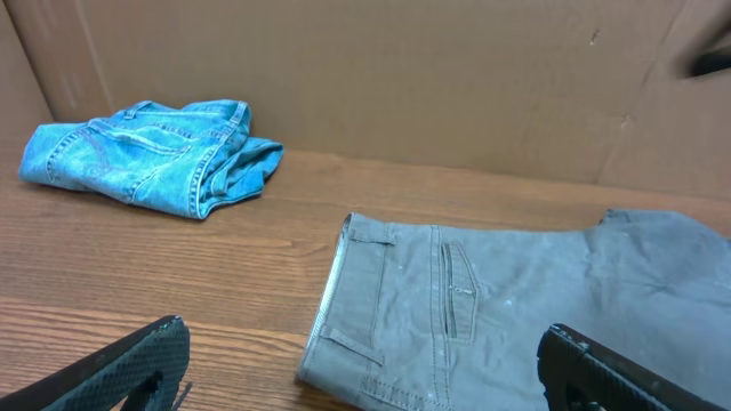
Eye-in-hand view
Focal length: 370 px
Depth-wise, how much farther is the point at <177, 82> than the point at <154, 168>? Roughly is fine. 134 mm more distance.
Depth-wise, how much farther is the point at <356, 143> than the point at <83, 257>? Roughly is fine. 259 mm more distance.
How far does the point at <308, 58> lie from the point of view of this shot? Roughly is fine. Around 540 mm.
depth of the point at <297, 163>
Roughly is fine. 571 mm, roughly.
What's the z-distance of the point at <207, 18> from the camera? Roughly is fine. About 516 mm.
